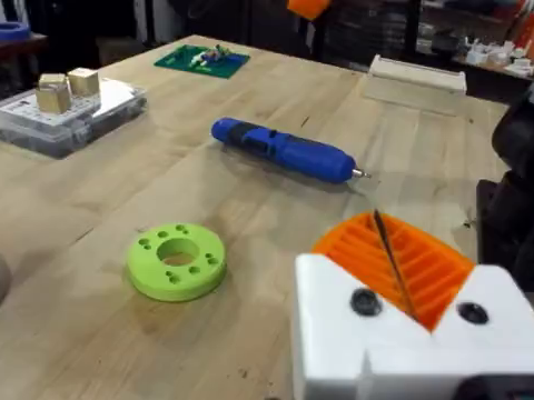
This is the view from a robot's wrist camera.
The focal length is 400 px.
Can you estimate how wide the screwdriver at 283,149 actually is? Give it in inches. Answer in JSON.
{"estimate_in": 1.7}

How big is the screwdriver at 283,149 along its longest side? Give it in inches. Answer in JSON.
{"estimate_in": 8.9}

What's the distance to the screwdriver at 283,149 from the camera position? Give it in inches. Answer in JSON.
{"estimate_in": 20.8}

